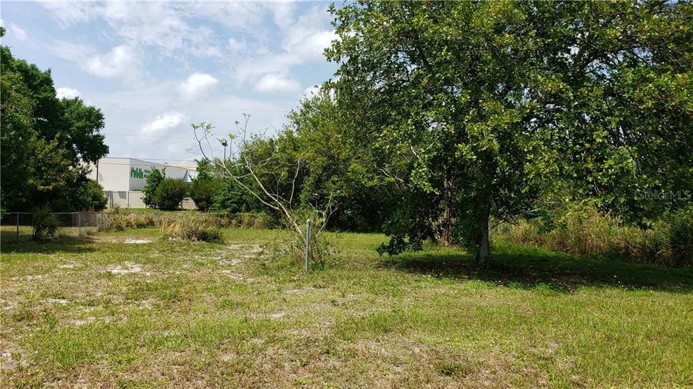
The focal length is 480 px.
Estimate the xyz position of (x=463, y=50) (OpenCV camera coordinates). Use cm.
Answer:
(229, -281, 943)

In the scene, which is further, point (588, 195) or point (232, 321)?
point (588, 195)

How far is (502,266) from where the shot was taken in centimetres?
1226

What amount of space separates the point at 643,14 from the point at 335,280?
7401 millimetres

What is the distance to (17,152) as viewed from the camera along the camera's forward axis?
13.7 meters

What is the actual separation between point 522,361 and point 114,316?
202 inches

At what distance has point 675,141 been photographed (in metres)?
8.85

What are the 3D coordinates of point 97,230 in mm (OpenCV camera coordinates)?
(-9975, 1439, 19406)

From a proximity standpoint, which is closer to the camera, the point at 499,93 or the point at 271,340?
the point at 271,340

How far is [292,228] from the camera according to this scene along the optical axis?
1192 centimetres

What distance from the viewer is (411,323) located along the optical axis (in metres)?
6.29

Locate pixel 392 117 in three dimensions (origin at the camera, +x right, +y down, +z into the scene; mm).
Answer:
(1016, -1716, 10766)

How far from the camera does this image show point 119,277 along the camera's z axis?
9383 millimetres

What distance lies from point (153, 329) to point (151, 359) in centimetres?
113

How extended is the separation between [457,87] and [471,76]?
1.13ft

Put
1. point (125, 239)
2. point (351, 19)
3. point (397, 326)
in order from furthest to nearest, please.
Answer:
point (125, 239) → point (351, 19) → point (397, 326)

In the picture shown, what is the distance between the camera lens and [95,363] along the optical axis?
15.2 ft

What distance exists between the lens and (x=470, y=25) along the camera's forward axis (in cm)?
887

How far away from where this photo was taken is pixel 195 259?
12.6 meters

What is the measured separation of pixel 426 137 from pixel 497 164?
5.04ft

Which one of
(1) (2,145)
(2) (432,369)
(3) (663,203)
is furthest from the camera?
(1) (2,145)

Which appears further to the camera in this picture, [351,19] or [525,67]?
[351,19]

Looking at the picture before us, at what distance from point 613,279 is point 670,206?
7.00 feet
